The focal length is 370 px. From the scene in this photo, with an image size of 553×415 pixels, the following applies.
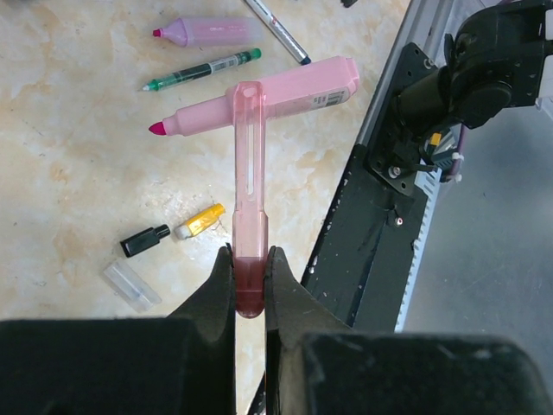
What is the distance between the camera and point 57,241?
23.3 centimetres

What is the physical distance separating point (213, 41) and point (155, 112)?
8.5cm

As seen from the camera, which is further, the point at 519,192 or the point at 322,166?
the point at 519,192

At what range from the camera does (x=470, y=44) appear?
337 millimetres

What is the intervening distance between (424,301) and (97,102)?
1.218 feet

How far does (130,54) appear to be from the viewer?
28.0 cm

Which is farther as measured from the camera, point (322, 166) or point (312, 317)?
point (322, 166)

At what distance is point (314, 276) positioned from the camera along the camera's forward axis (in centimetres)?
34.2

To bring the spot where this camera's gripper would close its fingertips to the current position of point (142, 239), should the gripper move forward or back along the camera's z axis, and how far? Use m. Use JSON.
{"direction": "forward", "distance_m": 0.103}

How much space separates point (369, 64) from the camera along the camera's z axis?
0.44 m

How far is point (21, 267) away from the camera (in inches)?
8.65

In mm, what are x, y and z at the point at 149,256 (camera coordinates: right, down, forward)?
(-91, 35, 264)

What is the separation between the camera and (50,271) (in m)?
0.23

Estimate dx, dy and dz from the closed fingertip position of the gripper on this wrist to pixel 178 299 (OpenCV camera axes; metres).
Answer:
(-0.064, 0.048, 0.122)

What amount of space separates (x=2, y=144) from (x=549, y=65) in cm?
40.9

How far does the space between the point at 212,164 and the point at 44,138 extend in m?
0.12

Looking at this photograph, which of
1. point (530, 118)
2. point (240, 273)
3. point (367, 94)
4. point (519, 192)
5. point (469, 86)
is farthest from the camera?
point (530, 118)

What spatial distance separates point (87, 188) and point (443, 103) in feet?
1.11

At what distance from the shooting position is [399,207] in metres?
0.41

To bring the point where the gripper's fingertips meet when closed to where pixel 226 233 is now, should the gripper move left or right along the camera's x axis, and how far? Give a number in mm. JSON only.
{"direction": "left", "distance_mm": 32}

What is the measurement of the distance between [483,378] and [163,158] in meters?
0.28

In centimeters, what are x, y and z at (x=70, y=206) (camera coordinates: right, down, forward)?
(-13.8, -0.1, 24.1)

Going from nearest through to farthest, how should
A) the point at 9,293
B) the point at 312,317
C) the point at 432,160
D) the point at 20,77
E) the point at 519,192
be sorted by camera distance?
the point at 312,317 → the point at 9,293 → the point at 20,77 → the point at 432,160 → the point at 519,192

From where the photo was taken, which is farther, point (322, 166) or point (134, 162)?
point (322, 166)

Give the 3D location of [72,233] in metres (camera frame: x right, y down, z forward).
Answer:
(-0.135, 0.017, 0.239)

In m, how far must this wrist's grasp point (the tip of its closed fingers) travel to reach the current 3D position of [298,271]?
0.19

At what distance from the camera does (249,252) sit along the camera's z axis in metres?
0.13
